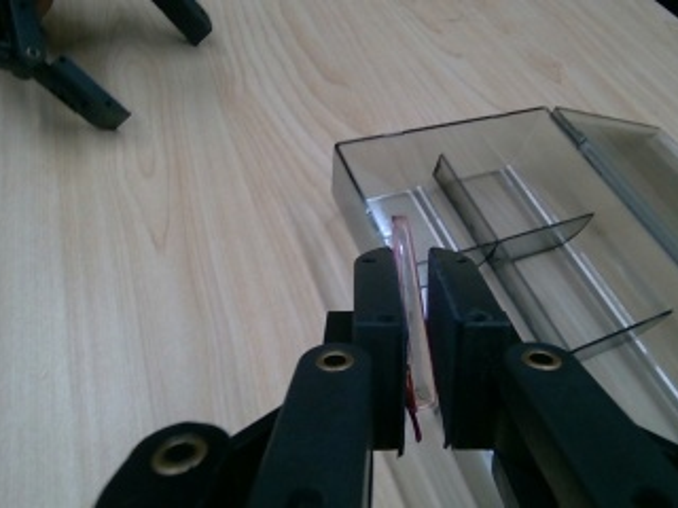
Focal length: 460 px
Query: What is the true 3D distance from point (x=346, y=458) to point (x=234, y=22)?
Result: The estimated distance from point (x=234, y=22) to point (x=346, y=458) is 358 mm.
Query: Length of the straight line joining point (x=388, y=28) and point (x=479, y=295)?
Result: The distance from point (x=388, y=28) to point (x=479, y=295) is 333 mm.
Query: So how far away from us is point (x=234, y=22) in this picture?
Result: The picture puts point (x=234, y=22) at a depth of 343 mm.
